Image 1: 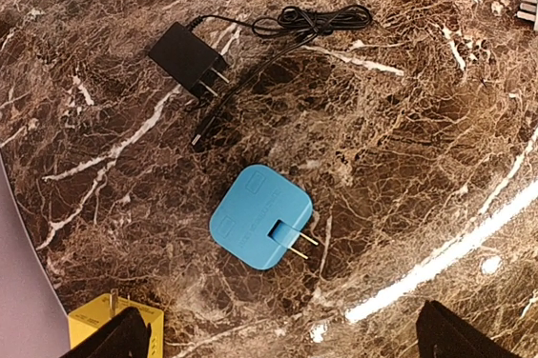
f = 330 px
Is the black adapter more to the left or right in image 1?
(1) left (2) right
1
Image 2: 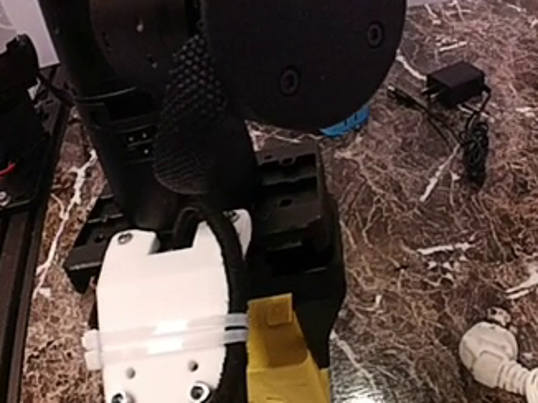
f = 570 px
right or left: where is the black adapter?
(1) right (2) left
1
